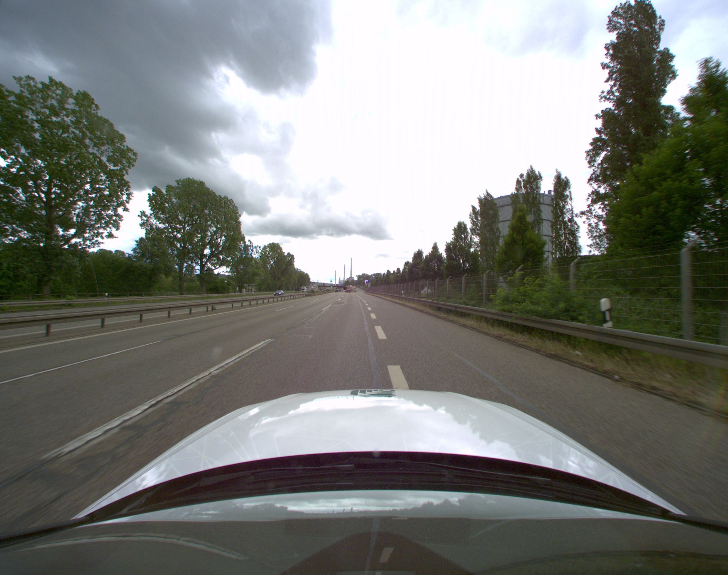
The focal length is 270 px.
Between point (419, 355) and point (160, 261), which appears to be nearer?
point (419, 355)

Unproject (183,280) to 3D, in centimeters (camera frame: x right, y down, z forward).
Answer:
(-3656, -102, 5355)

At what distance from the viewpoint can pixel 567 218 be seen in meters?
27.3

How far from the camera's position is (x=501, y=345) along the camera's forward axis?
23.4ft

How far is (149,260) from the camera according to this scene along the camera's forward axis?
43807 millimetres

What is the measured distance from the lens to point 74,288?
36.6 metres

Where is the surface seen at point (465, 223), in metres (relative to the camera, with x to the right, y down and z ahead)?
(8.11, -5.14, 22.84)

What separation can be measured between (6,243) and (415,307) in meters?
39.5

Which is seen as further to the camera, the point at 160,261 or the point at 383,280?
the point at 383,280

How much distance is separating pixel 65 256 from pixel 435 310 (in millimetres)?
37770

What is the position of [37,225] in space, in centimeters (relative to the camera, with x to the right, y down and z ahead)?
(-3386, -609, 2782)

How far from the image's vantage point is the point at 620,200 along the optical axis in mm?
7650

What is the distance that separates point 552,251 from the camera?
29846 millimetres

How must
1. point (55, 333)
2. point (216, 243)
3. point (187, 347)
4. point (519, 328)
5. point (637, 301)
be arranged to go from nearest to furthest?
point (187, 347), point (519, 328), point (55, 333), point (637, 301), point (216, 243)

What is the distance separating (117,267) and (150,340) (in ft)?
164

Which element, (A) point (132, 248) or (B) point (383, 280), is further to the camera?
(B) point (383, 280)

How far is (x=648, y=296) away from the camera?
18.4 metres

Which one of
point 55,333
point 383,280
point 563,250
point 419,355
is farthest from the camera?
point 383,280

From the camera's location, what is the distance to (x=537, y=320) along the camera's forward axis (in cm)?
742

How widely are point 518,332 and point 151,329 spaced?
13.5 m

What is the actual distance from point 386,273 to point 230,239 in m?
37.9

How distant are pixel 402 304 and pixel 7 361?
22.6 meters

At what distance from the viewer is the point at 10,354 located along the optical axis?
6.72m
